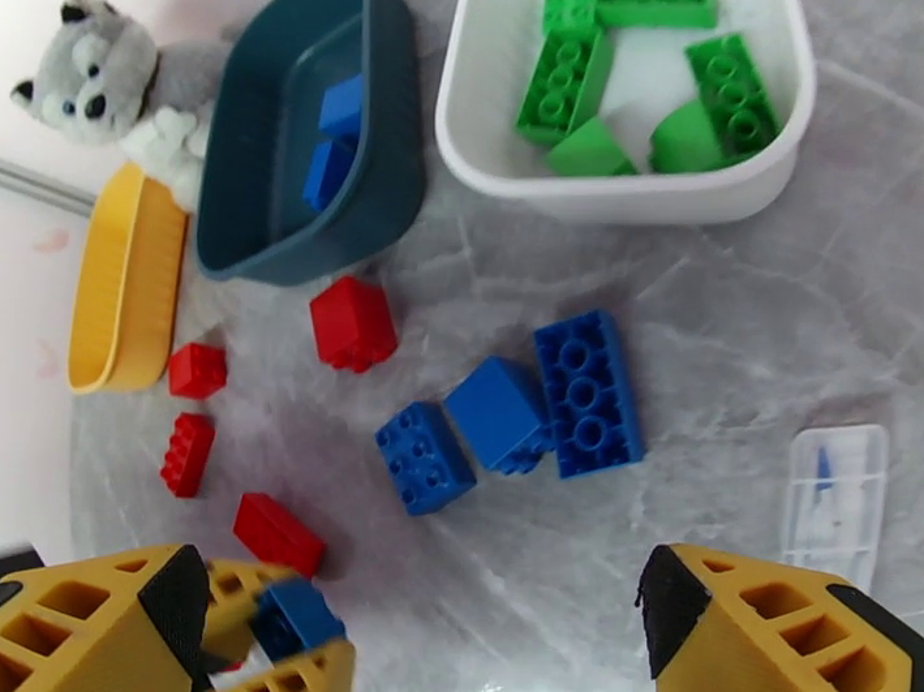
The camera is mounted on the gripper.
- How far are the red lego at (352, 321) and the white tray at (837, 464) from each other? Answer in inches. Return JSON.
- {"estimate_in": 9.3}
- how wide would u say the red lego at (352, 321) is
Answer in inches. Return JSON.
- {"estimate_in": 1.7}
- Could you estimate how far the white tray at (837, 464) is from the camera? Answer in inches. Return JSON.
- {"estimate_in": 5.7}
- The red lego at (352, 321) — depth? Answer in inches. Return JSON.
- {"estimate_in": 11.3}
